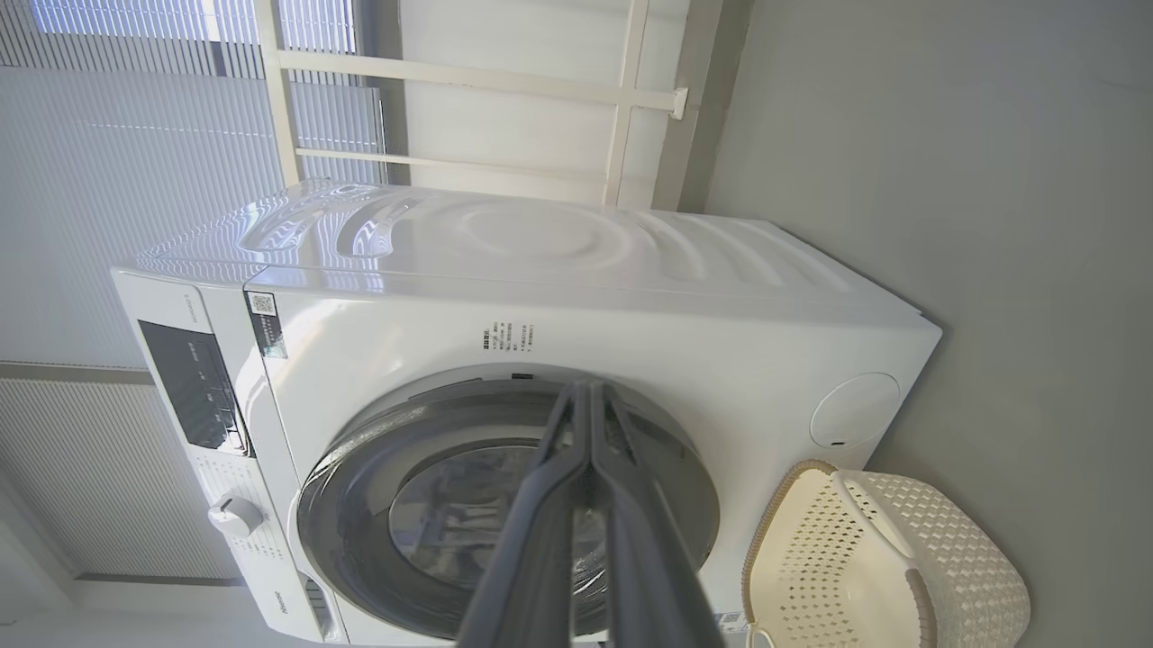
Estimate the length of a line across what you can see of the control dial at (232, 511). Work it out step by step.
Physical size ≈ 5.2 cm
Edge pixels: (221, 497), (250, 533)
Size in the image = √((250 − 221)² + (533 − 497)²) = 46 px
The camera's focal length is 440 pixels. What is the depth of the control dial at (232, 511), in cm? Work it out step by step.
Depth = focal length × physical size / size in the image = 440 × 5.2 / 46 = 49.7 cm
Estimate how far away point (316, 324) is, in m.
0.383
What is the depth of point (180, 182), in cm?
117.3
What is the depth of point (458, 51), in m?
1.032
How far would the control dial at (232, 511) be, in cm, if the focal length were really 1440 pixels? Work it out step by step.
Depth = focal length × physical size / size in the image = 1440 × 5.2 / 46 = 162.8 cm
